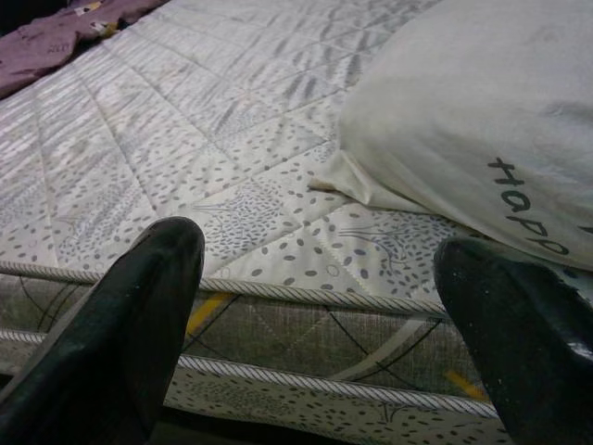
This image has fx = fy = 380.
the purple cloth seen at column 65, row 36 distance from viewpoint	100.7 cm
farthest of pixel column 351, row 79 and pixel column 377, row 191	pixel column 351, row 79
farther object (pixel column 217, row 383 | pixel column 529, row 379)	pixel column 217, row 383
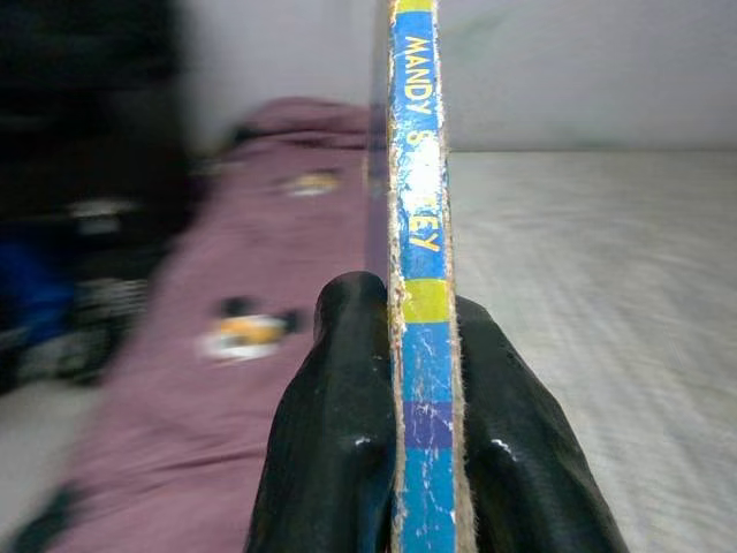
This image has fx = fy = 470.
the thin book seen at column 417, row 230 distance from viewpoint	7.0 cm
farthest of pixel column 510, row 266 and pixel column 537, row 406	pixel column 510, row 266
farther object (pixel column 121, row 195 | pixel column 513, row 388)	pixel column 121, row 195
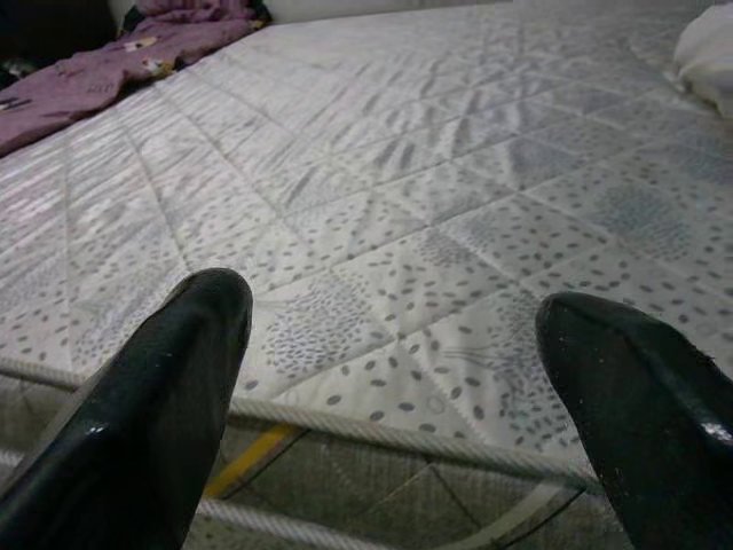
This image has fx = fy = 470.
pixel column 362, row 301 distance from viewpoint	32.7 cm
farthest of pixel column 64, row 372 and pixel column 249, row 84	pixel column 249, row 84
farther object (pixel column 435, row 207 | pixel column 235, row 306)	pixel column 435, row 207
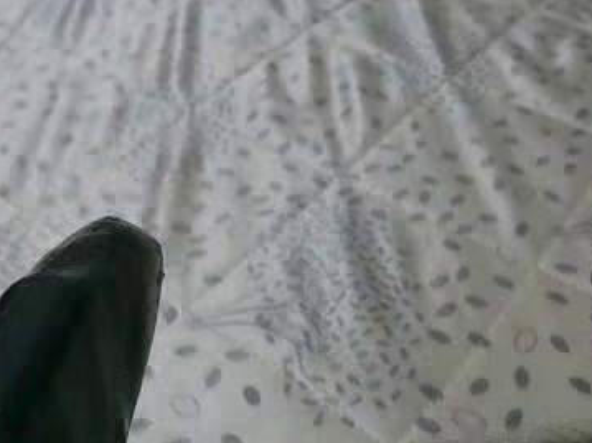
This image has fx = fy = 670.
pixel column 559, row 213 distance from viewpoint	27.9 cm
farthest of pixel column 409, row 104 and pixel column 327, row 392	pixel column 409, row 104
